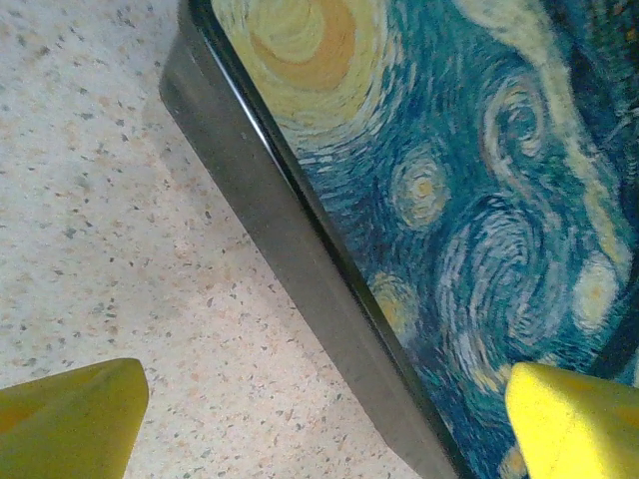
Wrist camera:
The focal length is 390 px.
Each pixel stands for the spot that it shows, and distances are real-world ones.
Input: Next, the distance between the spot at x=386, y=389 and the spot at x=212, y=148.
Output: ~10.5 cm
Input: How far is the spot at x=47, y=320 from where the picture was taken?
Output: ~14.3 cm
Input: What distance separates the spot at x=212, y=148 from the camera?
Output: ~13.8 cm
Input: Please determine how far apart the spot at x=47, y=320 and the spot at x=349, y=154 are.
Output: ~12.9 cm
